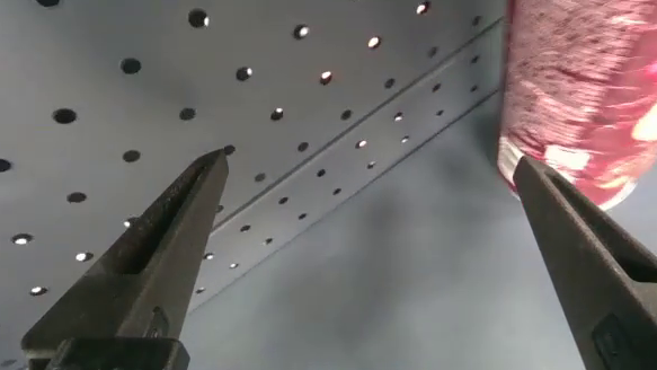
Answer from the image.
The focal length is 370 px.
Roughly how far is the point at x=402, y=305 from the point at x=414, y=357 in the actual scene? Answer in centimeters. Format: JSON
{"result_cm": 2.4}
Roughly how far is the point at x=353, y=12 from the point at x=74, y=25 in the actual scene? Answer in centimeters. Format: JSON
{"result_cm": 8.6}
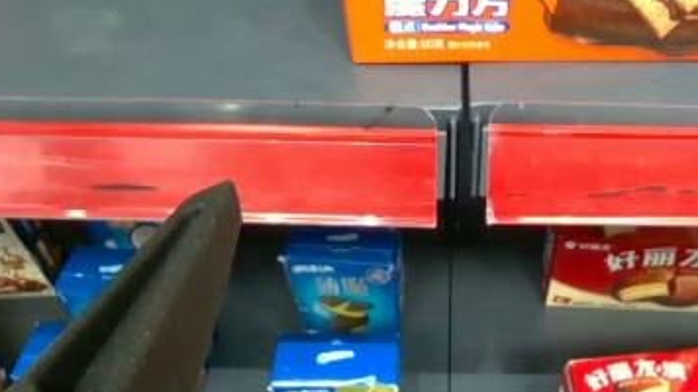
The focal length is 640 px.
Roughly how far is the point at x=355, y=214 from the point at x=375, y=347 in the actual scene? Answer in centimeters. Format: JSON
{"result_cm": 23.5}
Roughly how far is the point at x=357, y=140 from the point at x=308, y=12 in the actual scene? Answer in centimeters. Format: JSON
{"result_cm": 8.5}
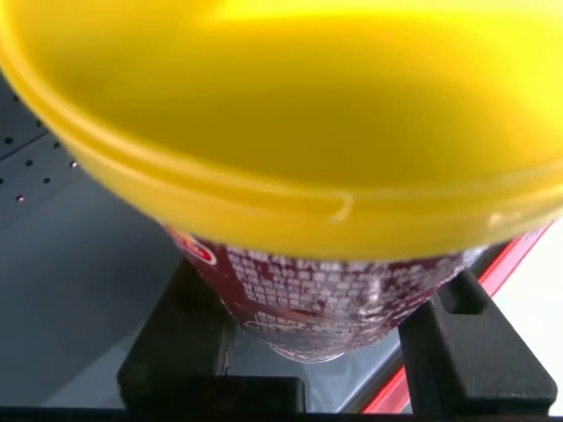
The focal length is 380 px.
Roughly how far is the point at x=22, y=198 from the point at x=1, y=273 in the actual scene? Answer in centimeters. Format: JSON
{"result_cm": 6.1}
Roughly how far is the point at x=8, y=265 from the point at x=389, y=381 in the actual scene? Answer in centimeters. Format: JSON
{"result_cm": 28.7}
